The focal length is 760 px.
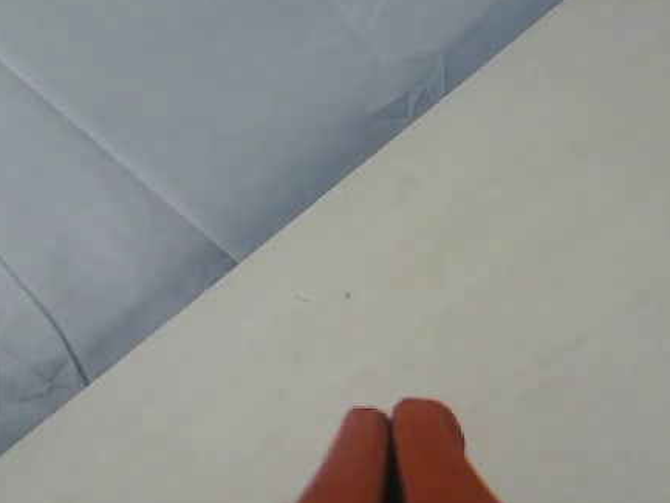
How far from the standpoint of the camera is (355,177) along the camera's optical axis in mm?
664

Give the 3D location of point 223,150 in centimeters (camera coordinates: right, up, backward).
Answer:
(-10.7, 9.7, -74.7)

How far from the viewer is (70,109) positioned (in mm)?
705

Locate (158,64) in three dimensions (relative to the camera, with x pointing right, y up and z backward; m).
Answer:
(-0.156, 0.167, -0.695)

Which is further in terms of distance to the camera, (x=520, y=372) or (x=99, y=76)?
(x=99, y=76)

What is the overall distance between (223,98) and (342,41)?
0.123 metres

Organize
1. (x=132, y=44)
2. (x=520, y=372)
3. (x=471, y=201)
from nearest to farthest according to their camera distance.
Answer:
(x=520, y=372), (x=471, y=201), (x=132, y=44)

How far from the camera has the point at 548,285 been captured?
40.3 cm

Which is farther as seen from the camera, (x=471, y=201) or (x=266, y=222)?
(x=266, y=222)

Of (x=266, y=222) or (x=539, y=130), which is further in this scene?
(x=266, y=222)

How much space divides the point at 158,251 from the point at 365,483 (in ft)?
2.384

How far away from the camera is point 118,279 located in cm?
80.3

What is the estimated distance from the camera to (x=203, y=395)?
557 mm

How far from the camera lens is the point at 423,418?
0.110 metres

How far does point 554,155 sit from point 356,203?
0.188 metres

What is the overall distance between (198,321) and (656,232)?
0.397 metres

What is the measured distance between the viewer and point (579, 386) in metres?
0.343

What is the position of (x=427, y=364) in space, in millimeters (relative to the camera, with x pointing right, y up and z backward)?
(52, -63, -421)

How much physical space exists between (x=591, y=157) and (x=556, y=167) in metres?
0.025

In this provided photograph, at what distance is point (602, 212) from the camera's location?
0.416 meters

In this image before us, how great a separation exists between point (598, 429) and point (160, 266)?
0.568 meters

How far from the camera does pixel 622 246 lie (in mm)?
387

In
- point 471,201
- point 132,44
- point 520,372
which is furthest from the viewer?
point 132,44
